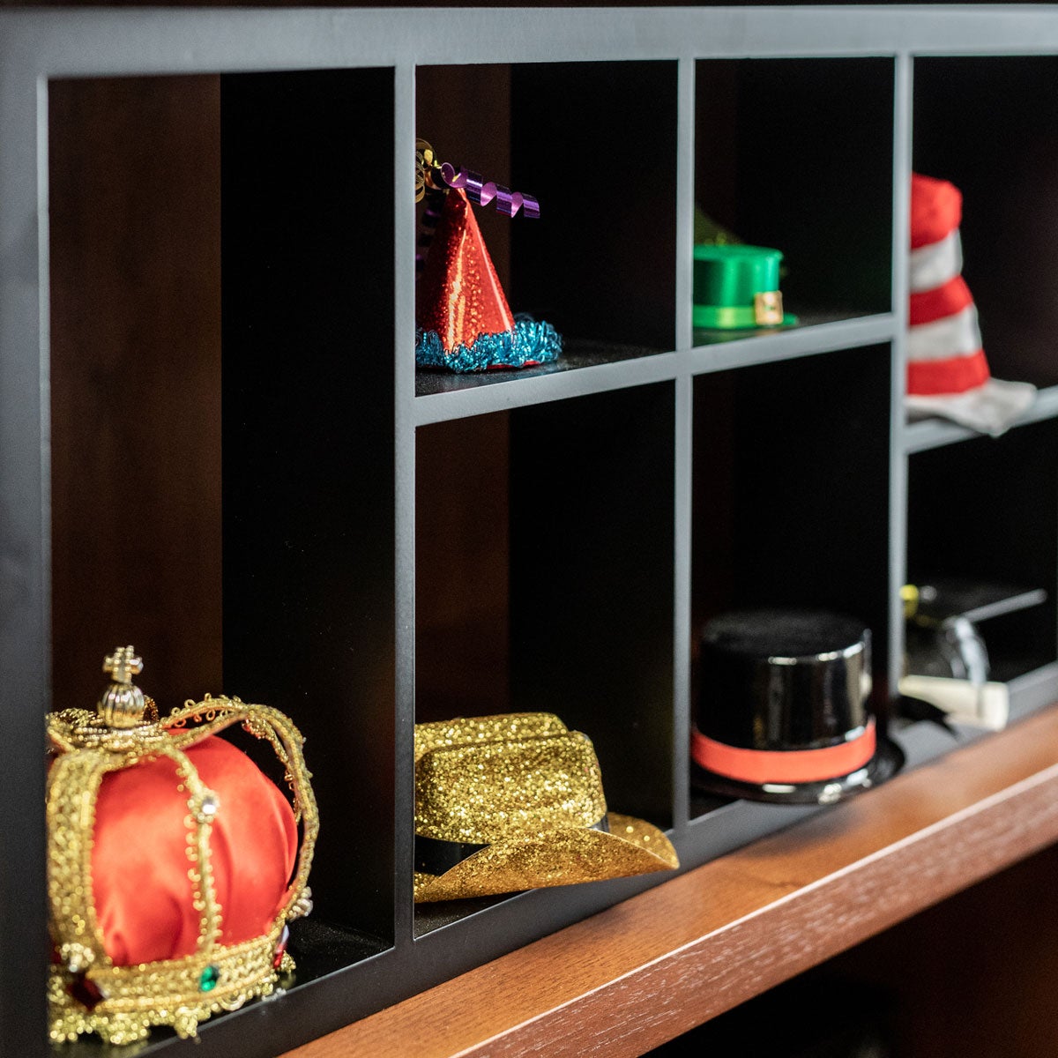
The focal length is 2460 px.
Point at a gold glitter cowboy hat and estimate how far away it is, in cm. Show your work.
Position in the image: (518, 810)
Opposite edges: (414, 785), (675, 851)
Size in pixels = sqrt((675 - 414)^2 + (851 - 785)^2) = 269 px
Actual size: about 10.7 cm
Distance = focal length * actual size / size in pixels = 2460 * 10.7 / 269 = 97.9 cm
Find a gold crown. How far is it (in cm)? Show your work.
Position in the image: (73, 884)
Opposite edges: (130, 646), (143, 1037)
Size in pixels = sqrt((143 - 130)^2 + (1037 - 646)^2) = 391 px
Actual size: about 13.9 cm
Distance = focal length * actual size / size in pixels = 2460 * 13.9 / 391 = 87.5 cm
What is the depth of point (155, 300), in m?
0.978
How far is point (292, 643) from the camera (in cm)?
94.8
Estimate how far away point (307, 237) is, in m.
0.917
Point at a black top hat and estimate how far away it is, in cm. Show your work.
Position in the image: (787, 709)
Opposite edges: (726, 615), (845, 795)
Size in pixels = sqrt((845 - 726)^2 + (795 - 615)^2) = 216 px
Actual size: about 9.6 cm
Distance = focal length * actual size / size in pixels = 2460 * 9.6 / 216 = 109.3 cm
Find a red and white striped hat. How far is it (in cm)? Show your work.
Position in the image: (950, 323)
Opposite edges: (919, 175), (973, 428)
Size in pixels = sqrt((973 - 919)^2 + (428 - 175)^2) = 259 px
Actual size: about 12.8 cm
Distance = focal length * actual size / size in pixels = 2460 * 12.8 / 259 = 121.6 cm
